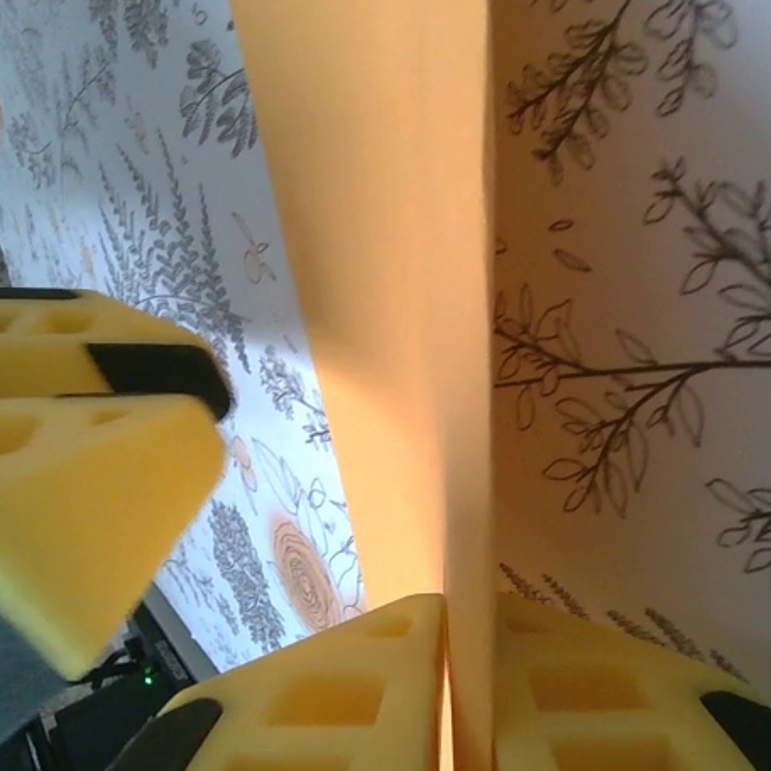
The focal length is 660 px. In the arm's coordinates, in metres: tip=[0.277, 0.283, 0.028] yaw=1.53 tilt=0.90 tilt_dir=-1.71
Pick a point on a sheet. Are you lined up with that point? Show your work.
Sheet: pixel (396, 301)
Going straight down, the gripper lands at: (538, 574)
Error right in the image ≈ -0.033 m
Error up in the image ≈ 0.038 m
Image right, in the arm's axes = (cos(yaw), sin(yaw)) = (cos(1.53), sin(1.53)) = (0.041, 0.999)
Image up, in the arm's axes = (-sin(yaw), cos(yaw)) = (-0.999, 0.041)
Move = error right × image right + error up × image up = -0.033 × (0.041, 0.999) + 0.038 × (-0.999, 0.041) = (-0.039, -0.031) m
Target = tip + move = (0.277, 0.283) + (-0.039, -0.031) = (0.238, 0.252) m
Length of the move = √((-0.039)² + (-0.031)²) = 0.050 m
Lined up (within 0.02 m)? 0.050 ≥ 0.02, so no
